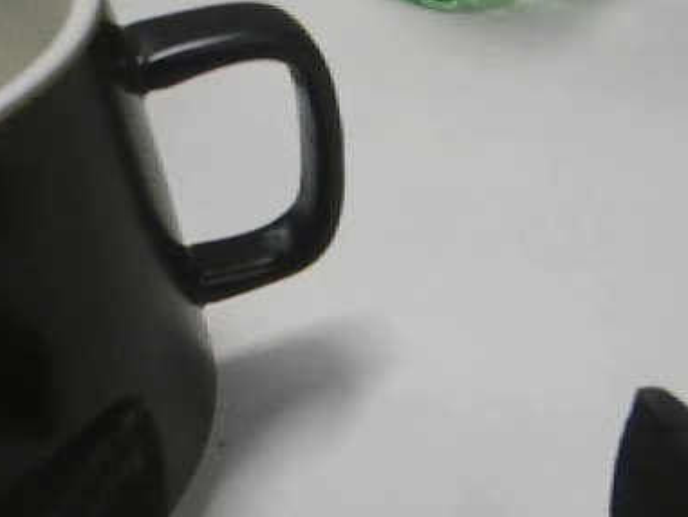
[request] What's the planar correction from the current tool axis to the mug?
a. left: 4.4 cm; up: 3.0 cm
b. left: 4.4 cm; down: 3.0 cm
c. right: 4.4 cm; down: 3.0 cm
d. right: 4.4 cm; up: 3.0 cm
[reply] a
